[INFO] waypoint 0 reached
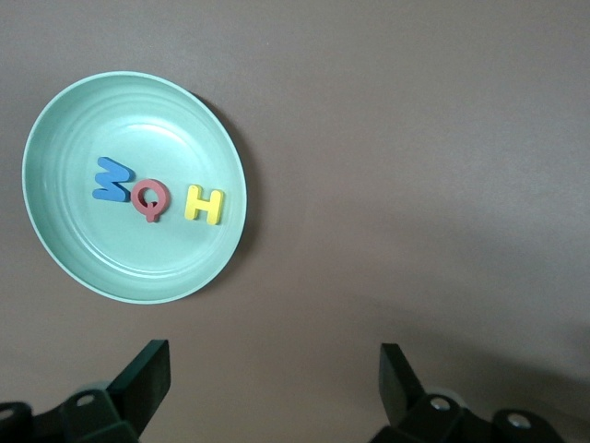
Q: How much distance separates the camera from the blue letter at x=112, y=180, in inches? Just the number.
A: 12.6
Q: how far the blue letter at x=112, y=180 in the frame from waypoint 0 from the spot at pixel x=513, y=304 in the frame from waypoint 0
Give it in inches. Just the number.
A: 15.1
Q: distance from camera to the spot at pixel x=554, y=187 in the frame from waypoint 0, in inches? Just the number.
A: 12.0
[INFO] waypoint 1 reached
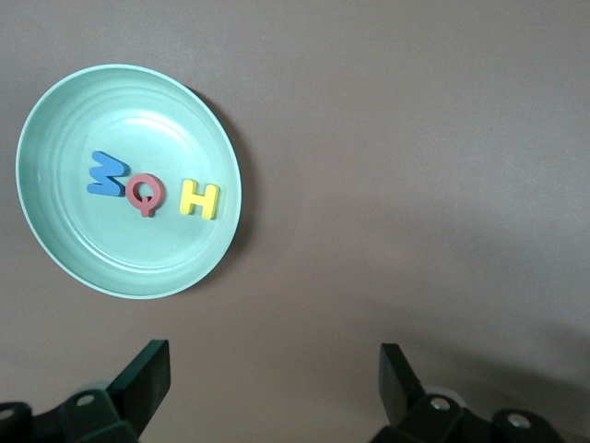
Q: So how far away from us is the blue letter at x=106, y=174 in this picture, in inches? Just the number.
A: 12.5
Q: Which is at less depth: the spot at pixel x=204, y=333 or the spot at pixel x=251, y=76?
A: spot at pixel x=251, y=76
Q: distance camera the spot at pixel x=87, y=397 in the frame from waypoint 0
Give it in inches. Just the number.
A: 4.1
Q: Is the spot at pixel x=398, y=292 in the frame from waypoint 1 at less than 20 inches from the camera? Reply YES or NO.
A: YES
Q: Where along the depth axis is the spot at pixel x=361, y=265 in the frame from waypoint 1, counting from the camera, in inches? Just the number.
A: 13.0
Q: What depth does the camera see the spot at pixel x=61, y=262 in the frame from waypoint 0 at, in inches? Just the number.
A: 12.7
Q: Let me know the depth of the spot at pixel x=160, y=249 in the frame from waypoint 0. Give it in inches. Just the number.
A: 13.3
